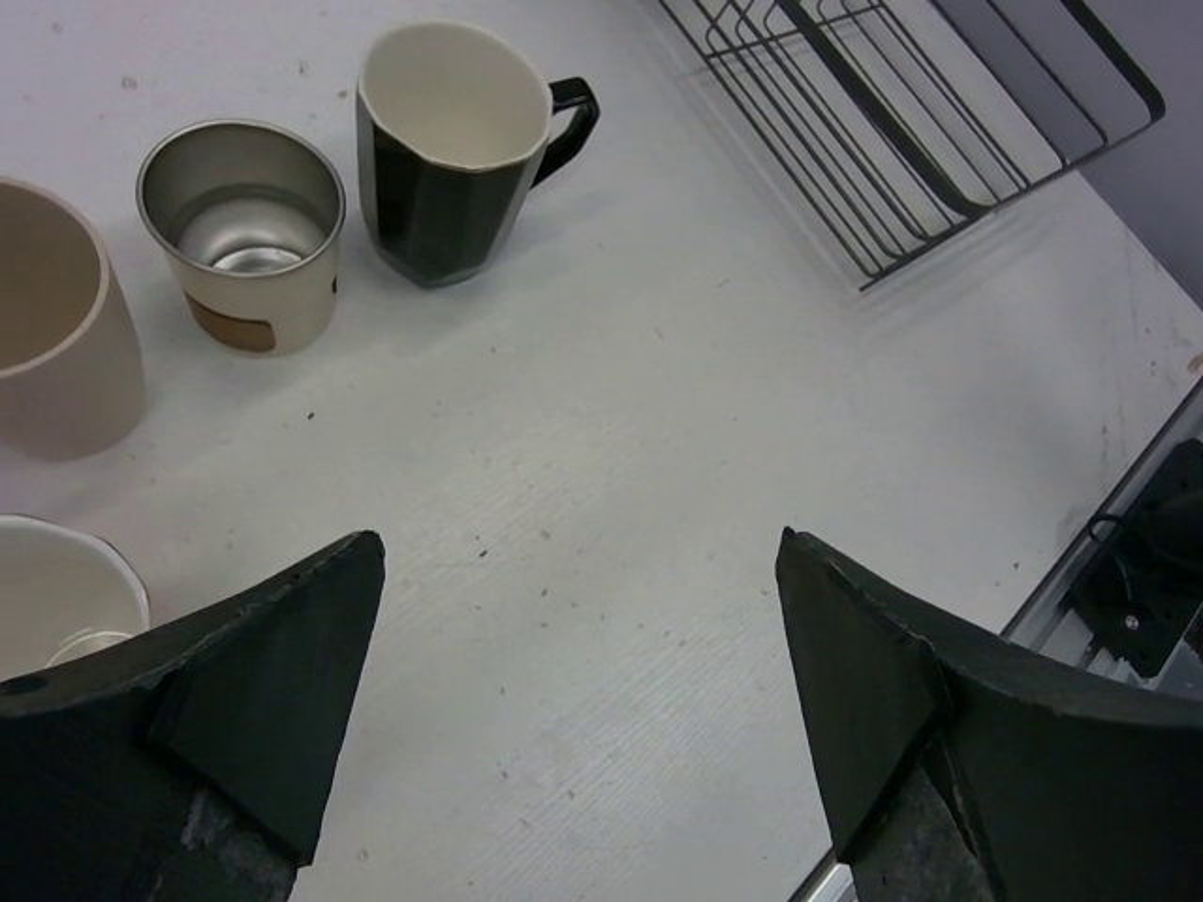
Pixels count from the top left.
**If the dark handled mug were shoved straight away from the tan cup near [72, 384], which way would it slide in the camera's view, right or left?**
right

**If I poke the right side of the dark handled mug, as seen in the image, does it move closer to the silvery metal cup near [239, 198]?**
yes

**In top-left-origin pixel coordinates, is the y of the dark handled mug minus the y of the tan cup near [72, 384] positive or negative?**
negative

